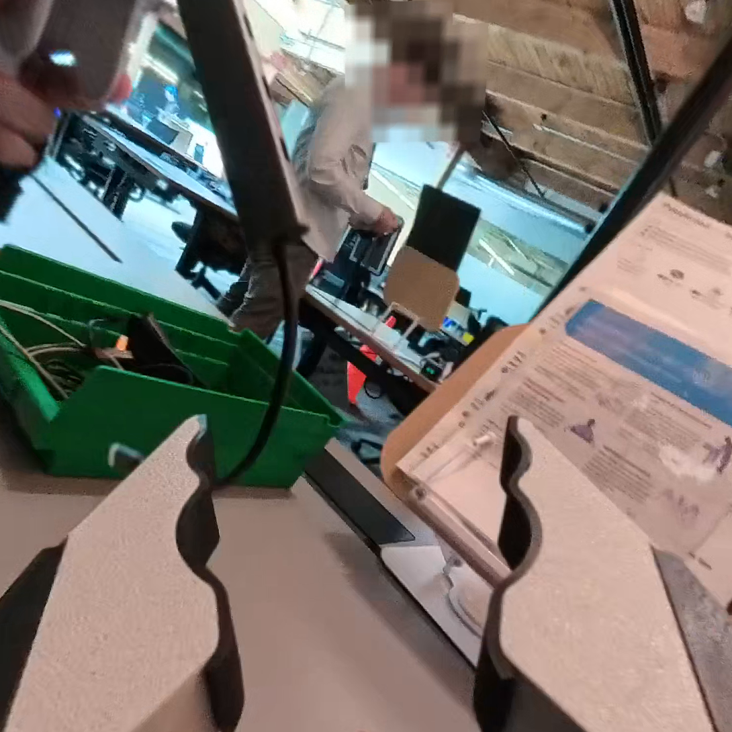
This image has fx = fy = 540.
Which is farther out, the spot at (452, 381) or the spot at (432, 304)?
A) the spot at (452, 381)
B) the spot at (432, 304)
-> B
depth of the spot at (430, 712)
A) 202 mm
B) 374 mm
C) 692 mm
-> B
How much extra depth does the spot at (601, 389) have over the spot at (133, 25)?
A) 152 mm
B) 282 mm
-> B
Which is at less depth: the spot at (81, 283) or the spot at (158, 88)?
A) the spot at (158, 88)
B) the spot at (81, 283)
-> B
